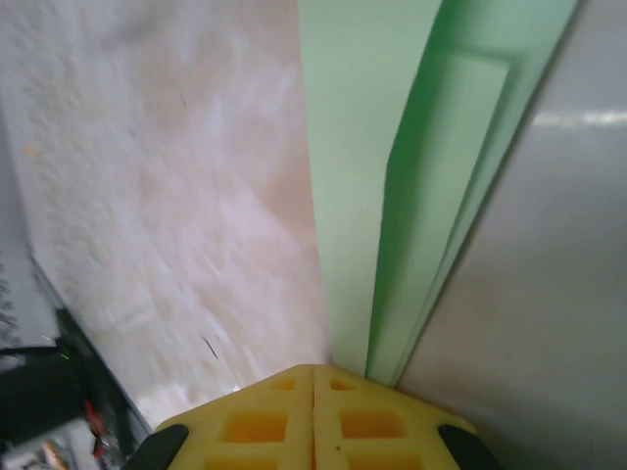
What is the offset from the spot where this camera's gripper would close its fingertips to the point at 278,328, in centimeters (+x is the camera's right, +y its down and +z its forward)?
(-1.0, -1.1, 1.3)

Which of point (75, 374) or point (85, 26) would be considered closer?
point (85, 26)

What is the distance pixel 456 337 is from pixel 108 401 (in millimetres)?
281

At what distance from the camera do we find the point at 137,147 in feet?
0.513

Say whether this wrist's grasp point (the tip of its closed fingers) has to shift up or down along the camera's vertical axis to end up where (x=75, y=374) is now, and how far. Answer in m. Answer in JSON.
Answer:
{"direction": "down", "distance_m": 0.077}

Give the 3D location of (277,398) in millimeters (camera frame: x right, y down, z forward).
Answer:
(-7, 30, 73)

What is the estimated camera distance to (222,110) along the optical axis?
0.105 metres

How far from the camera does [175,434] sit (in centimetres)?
6.1

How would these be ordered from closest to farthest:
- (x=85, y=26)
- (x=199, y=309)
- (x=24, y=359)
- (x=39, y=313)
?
(x=199, y=309) < (x=85, y=26) < (x=24, y=359) < (x=39, y=313)

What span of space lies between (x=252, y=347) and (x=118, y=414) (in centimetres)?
20.8

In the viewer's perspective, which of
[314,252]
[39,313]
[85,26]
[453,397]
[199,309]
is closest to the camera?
[453,397]

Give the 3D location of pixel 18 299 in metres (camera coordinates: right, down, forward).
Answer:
(-0.422, 0.086, 0.544)

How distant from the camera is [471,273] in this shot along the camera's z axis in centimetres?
6.2

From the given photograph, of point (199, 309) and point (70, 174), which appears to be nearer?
point (199, 309)

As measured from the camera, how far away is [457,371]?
0.221 feet

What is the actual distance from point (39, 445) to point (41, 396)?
0.151 feet

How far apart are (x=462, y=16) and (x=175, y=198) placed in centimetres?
11.2

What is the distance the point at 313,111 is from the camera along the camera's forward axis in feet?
0.259

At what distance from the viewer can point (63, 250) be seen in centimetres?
32.8

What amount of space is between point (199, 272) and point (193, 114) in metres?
0.054

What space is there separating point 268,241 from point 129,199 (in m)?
0.105

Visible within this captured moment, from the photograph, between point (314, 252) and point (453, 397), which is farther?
point (314, 252)

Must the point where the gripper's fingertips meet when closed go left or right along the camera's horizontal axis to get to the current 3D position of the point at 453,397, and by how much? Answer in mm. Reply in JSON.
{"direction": "right", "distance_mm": 24}

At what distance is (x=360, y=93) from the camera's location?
0.070 metres

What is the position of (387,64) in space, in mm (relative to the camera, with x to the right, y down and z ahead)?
(12, -29, 65)

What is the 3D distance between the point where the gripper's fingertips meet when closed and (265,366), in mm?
26

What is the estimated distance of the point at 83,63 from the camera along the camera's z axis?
18.8cm
